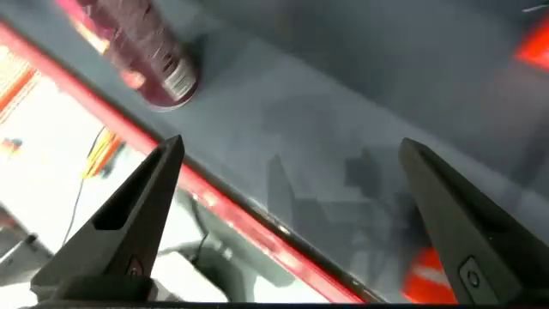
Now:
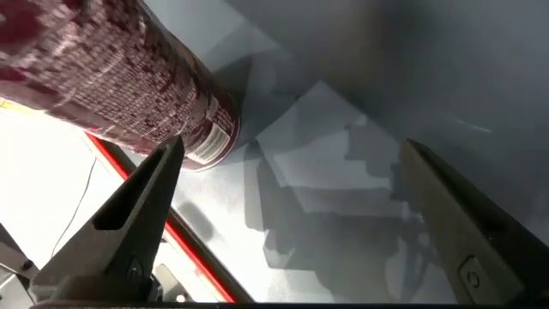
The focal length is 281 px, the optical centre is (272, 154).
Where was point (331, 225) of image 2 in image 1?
[264, 124]
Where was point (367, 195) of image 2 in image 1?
[287, 102]
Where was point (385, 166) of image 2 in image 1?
[297, 83]
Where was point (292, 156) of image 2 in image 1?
[234, 86]
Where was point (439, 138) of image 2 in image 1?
[331, 61]
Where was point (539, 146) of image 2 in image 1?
[393, 57]
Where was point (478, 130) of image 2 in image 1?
[355, 52]
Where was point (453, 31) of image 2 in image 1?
out of view
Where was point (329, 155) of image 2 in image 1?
[259, 82]
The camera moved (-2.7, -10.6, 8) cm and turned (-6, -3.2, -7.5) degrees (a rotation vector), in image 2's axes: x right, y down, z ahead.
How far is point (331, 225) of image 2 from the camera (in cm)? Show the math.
Match in image 1: (264, 124)
Lens distortion: small
With the camera's turn undone = (264, 124) rotated by (6, 3.2, 7.5) degrees = (286, 94)
Shift in y = 94 − 225 = -131 px
Pixels from centre = 94 − 154 = -60 px
Depth = (focal length × move down − pixels from centre × move ahead) / shift = (281 × (-10.6) − (-60) × 8) / (-131) = (-2978.6 − (-480)) / (-131) = -2498.6 / (-131) = 19.1 cm
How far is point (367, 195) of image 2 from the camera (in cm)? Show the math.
Match in image 1: (287, 102)
Lens distortion: small
With the camera's turn undone = (287, 102) rotated by (6, 3.2, 7.5) degrees = (312, 74)
Shift in y = 74 − 195 = -121 px
Pixels from centre = 74 − 154 = -80 px
Depth = (focal length × move down − pixels from centre × move ahead) / shift = (281 × (-10.6) − (-80) × 8) / (-121) = (-2978.6 − (-640)) / (-121) = -2338.6 / (-121) = 19.3 cm
